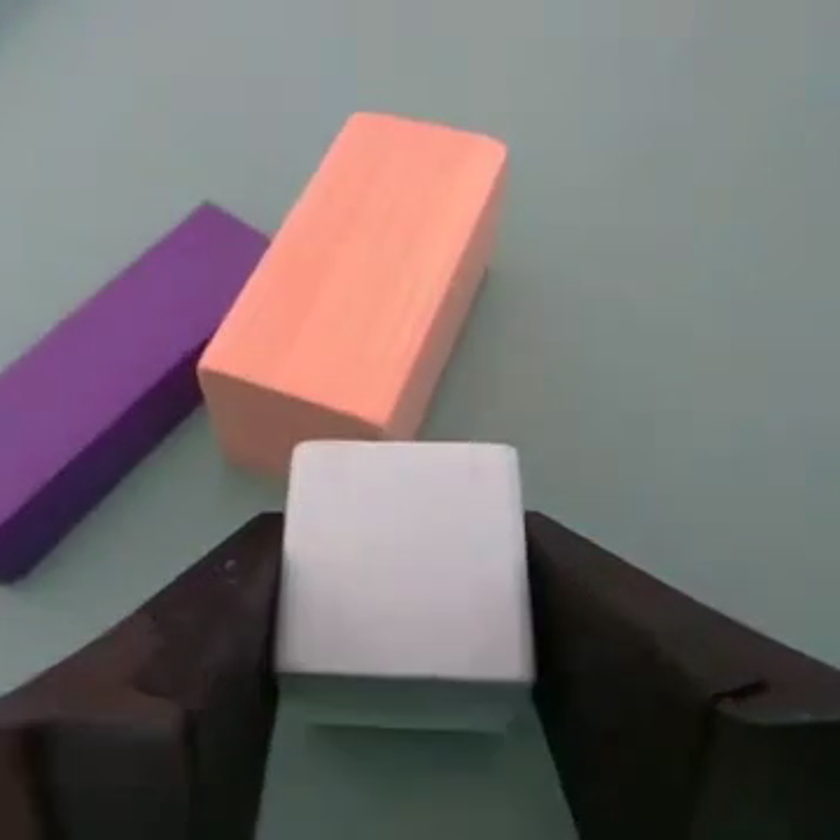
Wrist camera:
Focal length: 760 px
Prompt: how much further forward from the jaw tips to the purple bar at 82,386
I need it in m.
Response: 0.024

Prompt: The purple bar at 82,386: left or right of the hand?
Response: left

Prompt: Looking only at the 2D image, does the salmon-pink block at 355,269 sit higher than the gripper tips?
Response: yes

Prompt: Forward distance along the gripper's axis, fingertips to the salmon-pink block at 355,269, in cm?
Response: 2.3

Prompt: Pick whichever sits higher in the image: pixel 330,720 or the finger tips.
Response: the finger tips

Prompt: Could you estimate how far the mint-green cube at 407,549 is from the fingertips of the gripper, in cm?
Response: 1.6

